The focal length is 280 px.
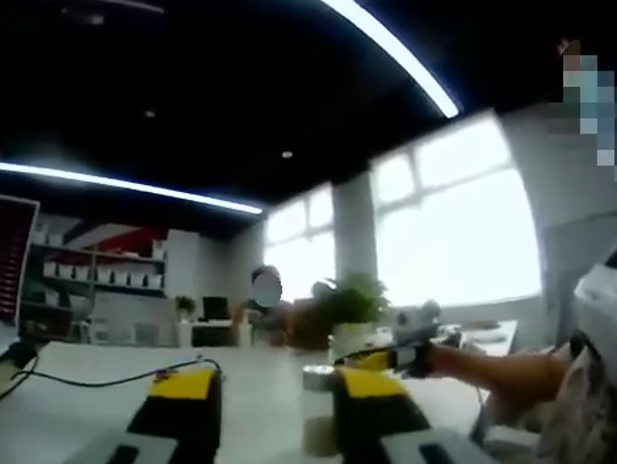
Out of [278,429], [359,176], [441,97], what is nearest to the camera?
[278,429]

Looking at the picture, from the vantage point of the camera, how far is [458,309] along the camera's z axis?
7.264 ft

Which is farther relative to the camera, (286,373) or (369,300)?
(369,300)

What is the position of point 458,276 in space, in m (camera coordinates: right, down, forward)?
(1.442, 0.395, 2.306)

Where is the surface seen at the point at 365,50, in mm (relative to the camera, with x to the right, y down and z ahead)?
(559, -1640, 2058)

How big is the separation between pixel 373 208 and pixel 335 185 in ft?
2.555

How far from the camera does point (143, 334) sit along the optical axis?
1274mm

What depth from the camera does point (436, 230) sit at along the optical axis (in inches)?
101.31

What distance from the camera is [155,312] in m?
1.386

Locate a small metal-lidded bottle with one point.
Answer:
(318, 414)

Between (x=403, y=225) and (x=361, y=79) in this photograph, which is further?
(x=403, y=225)

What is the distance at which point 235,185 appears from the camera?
4463 millimetres

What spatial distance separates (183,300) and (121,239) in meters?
2.596

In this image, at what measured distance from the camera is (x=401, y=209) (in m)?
2.944

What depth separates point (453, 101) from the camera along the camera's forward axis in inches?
79.43

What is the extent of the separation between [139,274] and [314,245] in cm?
334.1

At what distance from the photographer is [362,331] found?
1074 millimetres

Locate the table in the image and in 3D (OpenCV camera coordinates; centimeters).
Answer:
(75, 412), at (-37.7, 29.4, 25.0)

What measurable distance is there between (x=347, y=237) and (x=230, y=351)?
2566 mm
